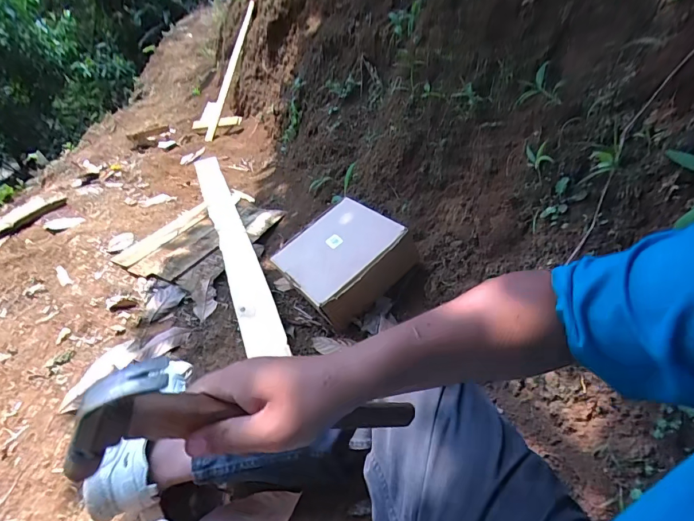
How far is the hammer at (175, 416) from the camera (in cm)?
33.0
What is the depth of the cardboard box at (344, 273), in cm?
99.4
